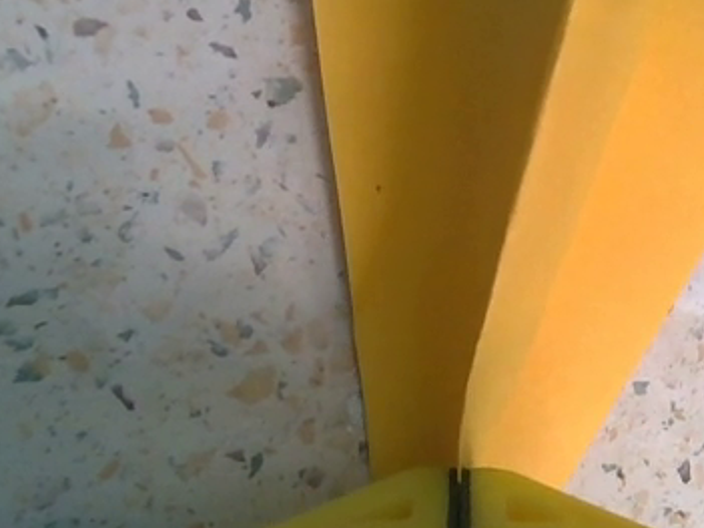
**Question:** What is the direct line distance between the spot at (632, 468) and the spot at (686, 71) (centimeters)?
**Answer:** The distance of the spot at (632, 468) from the spot at (686, 71) is about 6 centimeters.

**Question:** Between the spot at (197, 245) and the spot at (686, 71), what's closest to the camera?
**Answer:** Between the spot at (197, 245) and the spot at (686, 71), the one more in the foreground is the spot at (197, 245).

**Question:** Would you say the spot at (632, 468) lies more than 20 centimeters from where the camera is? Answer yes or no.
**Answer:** no

